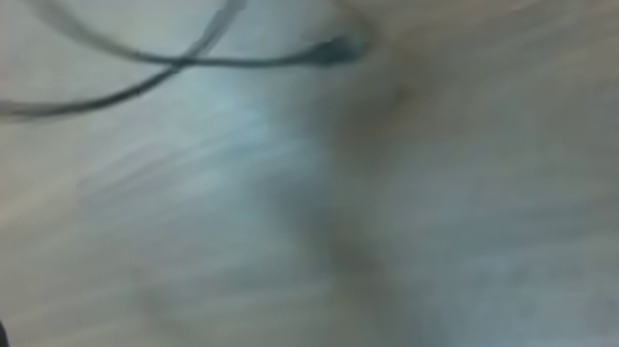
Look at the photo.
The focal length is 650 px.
**What depth does the camera see the spot at [526, 176] at (cm)? Tell me briefly.**
Roughly 22.9 cm from the viewpoint.

**Taking 20 cm as the threshold, is the spot at [404, 14] beyond it from the camera? (yes/no)**
Yes.

**Along the viewing direction, how far away is the spot at [236, 138] (cm)? Tell me briefly.**
About 31.6 cm.

**What's the z-distance of the spot at [294, 100] from the camera (cm)? Tell me briefly.**
The camera is 29.0 cm from the spot at [294, 100].

**How far away from the viewer does the spot at [132, 258] sit (cm)? Tell me briefly.**
38.2 cm.

**Which object, the spot at [418, 202] or the spot at [166, 190], has more distance to the camera? Tell me briefly.**
The spot at [166, 190] is the farther one.

**Calculate the distance from the spot at [418, 202] to the spot at [236, 138]. (in cm) Tell me briefly.**
That's roughly 10.2 cm.

